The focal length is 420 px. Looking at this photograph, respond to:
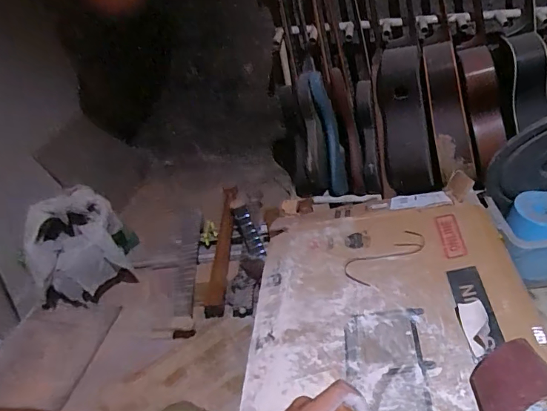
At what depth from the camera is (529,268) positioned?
112.8 cm

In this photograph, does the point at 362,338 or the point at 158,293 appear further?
the point at 158,293

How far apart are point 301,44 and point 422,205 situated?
79.4 cm

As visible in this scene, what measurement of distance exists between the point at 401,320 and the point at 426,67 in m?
0.851

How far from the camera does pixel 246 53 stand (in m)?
1.655

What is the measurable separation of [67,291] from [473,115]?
1.390 m

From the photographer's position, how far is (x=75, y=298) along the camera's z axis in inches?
56.83

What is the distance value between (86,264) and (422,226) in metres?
1.030

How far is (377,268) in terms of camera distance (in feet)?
2.884

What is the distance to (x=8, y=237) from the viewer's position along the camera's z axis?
147.3cm

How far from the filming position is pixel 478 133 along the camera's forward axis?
4.315 ft

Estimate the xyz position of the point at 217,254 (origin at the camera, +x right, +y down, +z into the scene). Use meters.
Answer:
(-0.184, 0.171, 1.543)

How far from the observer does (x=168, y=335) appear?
1362 mm

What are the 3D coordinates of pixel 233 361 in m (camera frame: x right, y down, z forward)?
(-0.100, 0.435, 1.232)

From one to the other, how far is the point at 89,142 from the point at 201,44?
630 mm

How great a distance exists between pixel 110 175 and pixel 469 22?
1.505m

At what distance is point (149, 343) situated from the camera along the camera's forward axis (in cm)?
135.9

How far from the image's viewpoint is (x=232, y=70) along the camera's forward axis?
1.717 meters

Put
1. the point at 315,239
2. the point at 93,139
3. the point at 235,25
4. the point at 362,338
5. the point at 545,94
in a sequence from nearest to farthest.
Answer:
the point at 362,338, the point at 315,239, the point at 545,94, the point at 235,25, the point at 93,139

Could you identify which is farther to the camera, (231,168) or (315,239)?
(231,168)

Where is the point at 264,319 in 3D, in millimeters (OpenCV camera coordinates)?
(-11, 225, 862)

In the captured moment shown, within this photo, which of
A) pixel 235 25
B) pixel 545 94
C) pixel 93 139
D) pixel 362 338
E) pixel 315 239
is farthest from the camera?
pixel 93 139

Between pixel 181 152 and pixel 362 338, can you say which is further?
pixel 181 152
